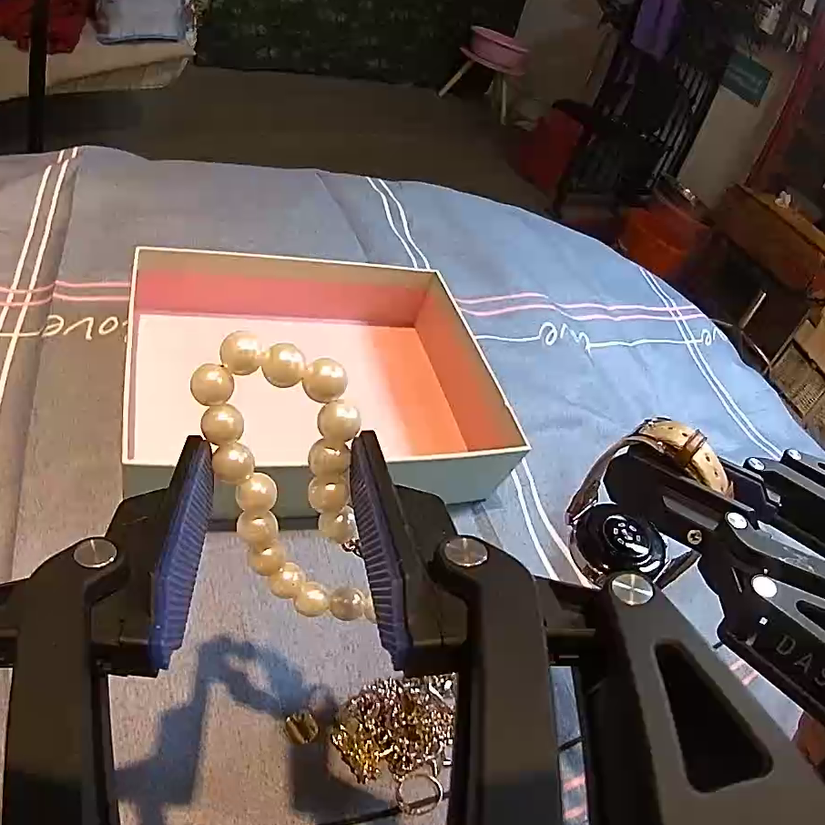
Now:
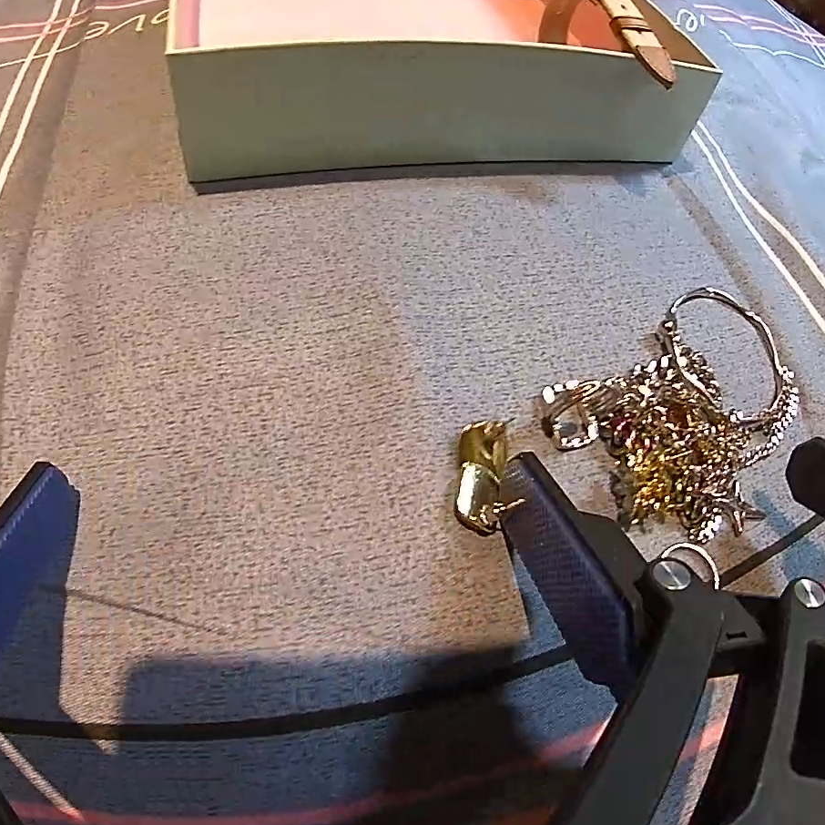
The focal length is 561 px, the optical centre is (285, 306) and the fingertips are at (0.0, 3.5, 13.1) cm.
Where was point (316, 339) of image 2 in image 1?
[203, 646]
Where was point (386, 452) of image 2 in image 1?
[240, 714]
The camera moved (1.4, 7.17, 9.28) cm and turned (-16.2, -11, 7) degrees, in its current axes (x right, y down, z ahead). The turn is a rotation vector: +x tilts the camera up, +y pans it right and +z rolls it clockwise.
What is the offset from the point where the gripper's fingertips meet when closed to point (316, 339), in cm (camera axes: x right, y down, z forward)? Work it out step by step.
Same point in image 1: (203, 646)
Lens distortion: too large to triangulate
Depth by eye ≈ 13.9 cm
Right of the camera = (x - centre x) · depth / focal length = (316 - 285) · 13.9 / 561 = 0.8 cm
Down from the camera = (y - centre y) · depth / focal length = (339 - 306) · 13.9 / 561 = 0.8 cm
From the fingertips = (right, down, depth) - fingertips = (0.8, 0.8, 13.9) - (0.0, 3.5, 13.1) = (0.8, -2.7, 0.8) cm
Between the fingers? no
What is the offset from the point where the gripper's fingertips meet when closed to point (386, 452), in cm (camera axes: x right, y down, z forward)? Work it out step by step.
Same point in image 1: (240, 714)
Lens distortion: too large to triangulate
Depth by eye ≈ 12.0 cm
Right of the camera = (x - centre x) · depth / focal length = (386 - 285) · 12.0 / 561 = 2.2 cm
Down from the camera = (y - centre y) · depth / focal length = (452 - 306) · 12.0 / 561 = 3.1 cm
From the fingertips = (right, down, depth) - fingertips = (2.2, 3.1, 12.0) - (0.0, 3.5, 13.1) = (2.2, -0.4, -1.1) cm
Between the fingers? maybe
